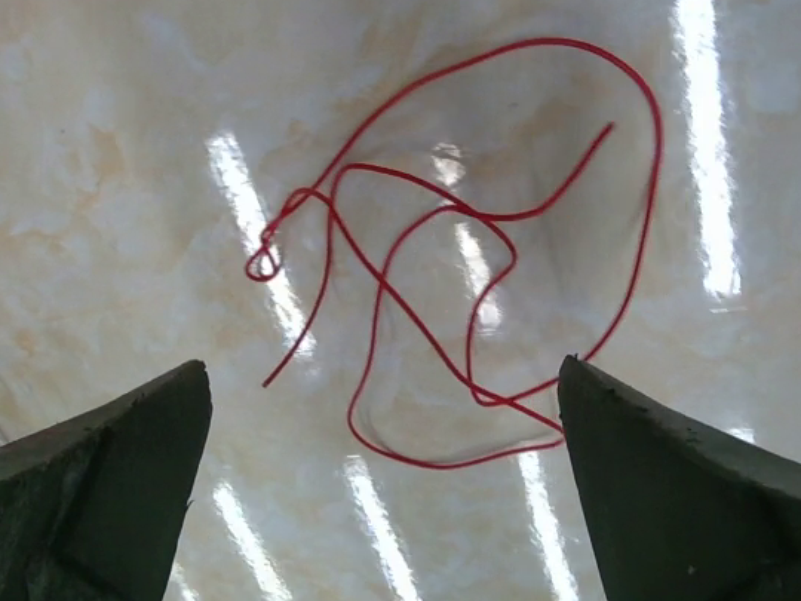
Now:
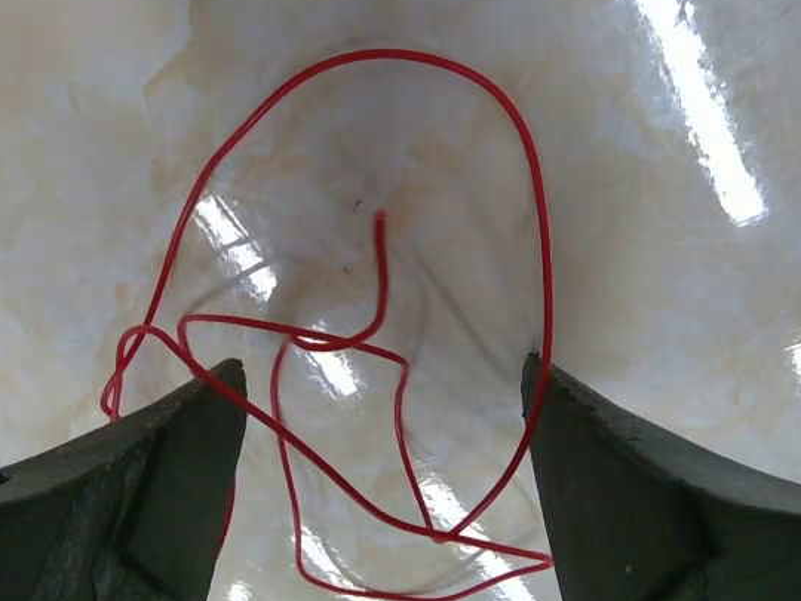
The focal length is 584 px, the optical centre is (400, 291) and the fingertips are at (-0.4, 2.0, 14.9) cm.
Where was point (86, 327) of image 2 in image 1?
[250, 149]
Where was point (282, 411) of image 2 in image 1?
[390, 268]
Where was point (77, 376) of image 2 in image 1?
[224, 189]
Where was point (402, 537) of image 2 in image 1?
[440, 399]
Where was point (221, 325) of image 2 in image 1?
[373, 176]
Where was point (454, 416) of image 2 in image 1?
[527, 304]
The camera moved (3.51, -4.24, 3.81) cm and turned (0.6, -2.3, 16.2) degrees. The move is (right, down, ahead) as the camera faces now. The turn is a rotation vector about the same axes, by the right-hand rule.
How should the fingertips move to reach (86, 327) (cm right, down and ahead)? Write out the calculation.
Same point in image 1: (250, 149)
Lens distortion: small
Without the rotation = (250, 149) rotated by (-0.6, 2.3, -16.2) degrees = (243, 200)
Parallax in x = 243 − 86 = 157 px
Pixels from centre = 243 − 400 = -157 px
Depth = (focal length × move right − pixels from centre × move ahead) / parallax = (584 × 3.51 − (-157) × 3.81) / 157 = (2049.84 − (-598.17)) / 157 = 2648.01 / 157 = 16.9 cm
Right of the camera = (x − centre x) × depth / focal length = (86 − 400) × 16.9 / 584 = -9.1 cm
Down from the camera = (y − centre y) × depth / focal length = (327 − 291) × 16.9 / 584 = 1.0 cm
Offset = (right, down, depth) − fingertips = (-9.1, 1.0, 16.9) − (-0.4, 2.0, 14.9) = (-8.7, -1.0, 2.0) cm
Would closing now pinch that exact spot? no
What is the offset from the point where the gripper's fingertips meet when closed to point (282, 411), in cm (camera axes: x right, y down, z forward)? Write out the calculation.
Same point in image 1: (390, 268)
Lens distortion: small
Without the rotation = (390, 268) rotated by (-0.6, 2.3, -16.2) degrees = (408, 274)
Parallax in y = 274 − 411 = -137 px
Pixels from centre = 274 − 291 = -17 px
Depth = (focal length × move down − pixels from centre × move ahead) / parallax = (584 × (-4.24) − (-17) × 3.81) / (-137) = (-2476.16 − (-64.77)) / (-137) = -2411.39 / (-137) = 17.6 cm
Right of the camera = (x − centre x) × depth / focal length = (282 − 400) × 17.6 / 584 = -3.6 cm
Down from the camera = (y − centre y) × depth / focal length = (411 − 291) × 17.6 / 584 = 3.6 cm
Offset = (right, down, depth) − fingertips = (-3.6, 3.6, 17.6) − (-0.4, 2.0, 14.9) = (-3.2, 1.6, 2.7) cm
Would closing now pinch that exact spot? no
